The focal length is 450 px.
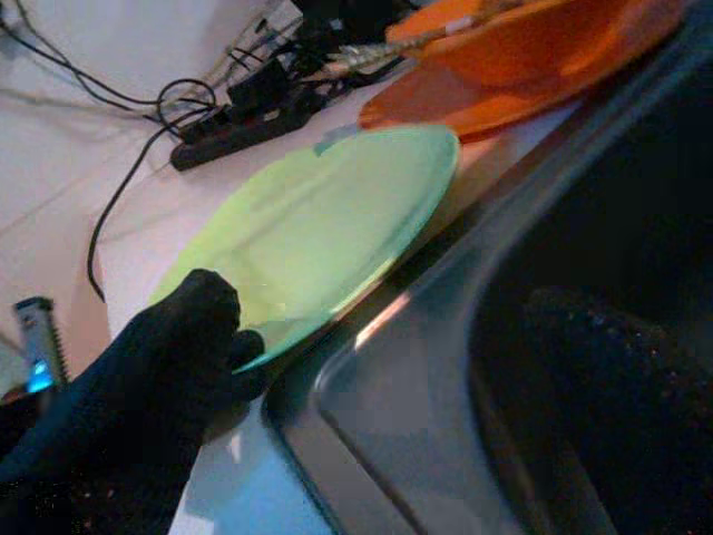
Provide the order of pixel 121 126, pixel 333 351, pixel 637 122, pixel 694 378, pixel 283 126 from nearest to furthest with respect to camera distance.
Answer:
pixel 694 378
pixel 333 351
pixel 637 122
pixel 283 126
pixel 121 126

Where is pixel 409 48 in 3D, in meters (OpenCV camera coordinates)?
(0.033, -0.136, 0.280)

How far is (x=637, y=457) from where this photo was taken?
0.219 ft

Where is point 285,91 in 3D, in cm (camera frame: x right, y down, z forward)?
(-8.4, -20.5, 52.9)

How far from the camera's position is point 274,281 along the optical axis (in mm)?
259

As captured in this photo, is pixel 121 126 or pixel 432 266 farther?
pixel 121 126

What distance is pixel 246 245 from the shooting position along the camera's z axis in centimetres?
30.6

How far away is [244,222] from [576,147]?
8.82 inches

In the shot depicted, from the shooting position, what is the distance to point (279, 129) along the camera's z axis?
53.0cm

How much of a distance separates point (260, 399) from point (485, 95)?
261mm

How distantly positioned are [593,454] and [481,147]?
234 millimetres

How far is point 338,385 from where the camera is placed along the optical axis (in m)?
0.187

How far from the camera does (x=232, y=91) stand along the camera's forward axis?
0.515 metres

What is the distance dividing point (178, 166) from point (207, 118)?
91 millimetres

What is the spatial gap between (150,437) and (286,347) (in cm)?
13.2

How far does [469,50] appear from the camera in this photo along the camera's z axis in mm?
271

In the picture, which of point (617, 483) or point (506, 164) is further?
point (506, 164)

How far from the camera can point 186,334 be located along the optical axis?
0.076 metres

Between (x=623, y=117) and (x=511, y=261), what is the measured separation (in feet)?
0.373

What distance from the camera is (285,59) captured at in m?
0.646

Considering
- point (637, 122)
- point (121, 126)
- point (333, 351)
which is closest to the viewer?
point (333, 351)

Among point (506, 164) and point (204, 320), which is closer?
point (204, 320)

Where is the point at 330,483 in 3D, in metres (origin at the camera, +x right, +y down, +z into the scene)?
(-0.009, 0.075, 0.153)
